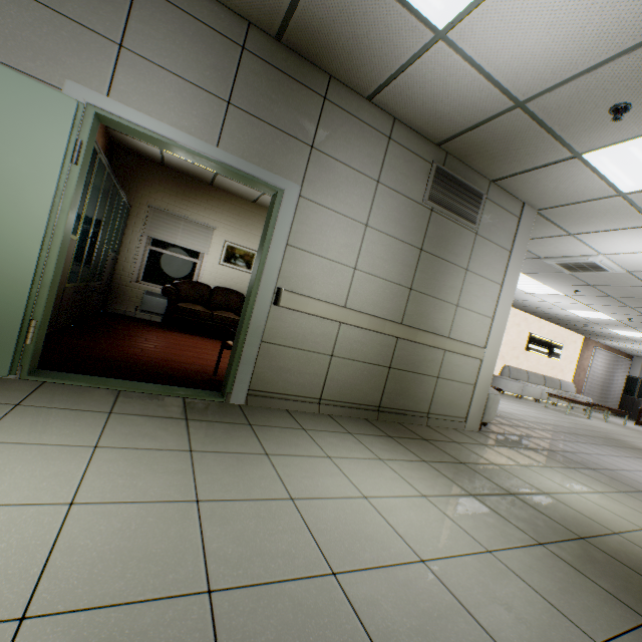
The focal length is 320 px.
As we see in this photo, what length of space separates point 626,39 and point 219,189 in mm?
6956

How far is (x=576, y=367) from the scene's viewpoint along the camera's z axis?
48.5 ft

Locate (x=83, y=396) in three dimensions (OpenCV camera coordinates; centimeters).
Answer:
(-175, 56, 237)

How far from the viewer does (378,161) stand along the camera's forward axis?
3461 mm

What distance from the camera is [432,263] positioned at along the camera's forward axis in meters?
3.95

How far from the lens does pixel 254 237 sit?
26.0 ft

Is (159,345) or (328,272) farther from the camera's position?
(159,345)

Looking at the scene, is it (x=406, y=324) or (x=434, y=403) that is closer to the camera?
(x=406, y=324)

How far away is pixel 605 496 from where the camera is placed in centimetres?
324

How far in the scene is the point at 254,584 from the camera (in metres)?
1.17

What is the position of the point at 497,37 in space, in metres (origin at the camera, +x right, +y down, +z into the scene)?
(1.27, -2.05, 2.32)

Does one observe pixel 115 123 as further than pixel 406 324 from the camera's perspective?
No

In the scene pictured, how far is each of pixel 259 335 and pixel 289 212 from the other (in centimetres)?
122

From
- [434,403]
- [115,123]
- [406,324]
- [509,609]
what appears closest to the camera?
[509,609]

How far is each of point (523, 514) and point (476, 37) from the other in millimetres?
3503

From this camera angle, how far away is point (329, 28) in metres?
2.60

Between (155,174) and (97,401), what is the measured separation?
6172 millimetres

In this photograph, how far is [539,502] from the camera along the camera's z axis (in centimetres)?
264

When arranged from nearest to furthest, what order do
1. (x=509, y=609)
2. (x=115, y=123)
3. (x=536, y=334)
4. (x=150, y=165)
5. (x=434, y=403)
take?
1. (x=509, y=609)
2. (x=115, y=123)
3. (x=434, y=403)
4. (x=150, y=165)
5. (x=536, y=334)

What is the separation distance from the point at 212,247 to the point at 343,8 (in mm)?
5829

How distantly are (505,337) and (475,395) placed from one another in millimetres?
9308

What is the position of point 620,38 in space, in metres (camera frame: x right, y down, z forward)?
(1.98, -1.86, 2.12)

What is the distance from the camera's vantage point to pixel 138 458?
1766 millimetres
